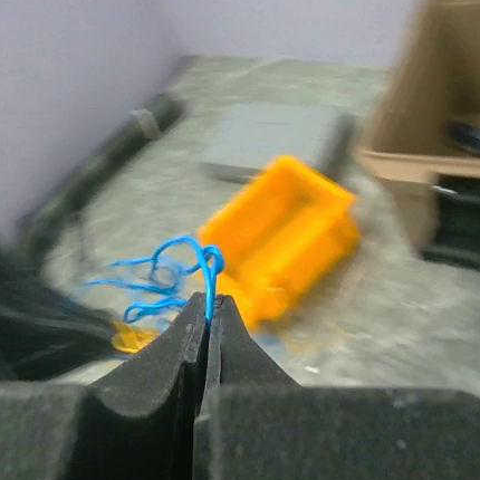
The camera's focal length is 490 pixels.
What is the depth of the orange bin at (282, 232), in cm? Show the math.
True span ≈ 13.6 cm
Opposite edges: (238, 194), (316, 278)
Apparent span = √((316 - 238)² + (278 - 194)²) = 115 px
Depth = focal length · true span / apparent span = 490 · 13.6 / 115 = 57.9 cm
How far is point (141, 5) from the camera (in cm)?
87.9
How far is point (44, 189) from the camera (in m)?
0.835
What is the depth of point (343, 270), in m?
0.564
